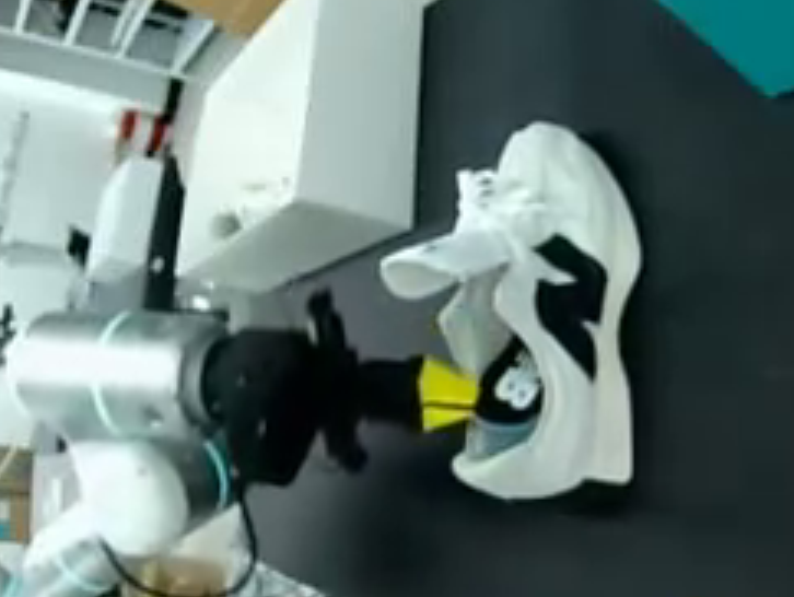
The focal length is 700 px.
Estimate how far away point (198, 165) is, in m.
0.960
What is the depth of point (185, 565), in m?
3.000
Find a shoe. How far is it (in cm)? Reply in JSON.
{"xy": [536, 257], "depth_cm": 46.7}
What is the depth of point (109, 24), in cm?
469.2
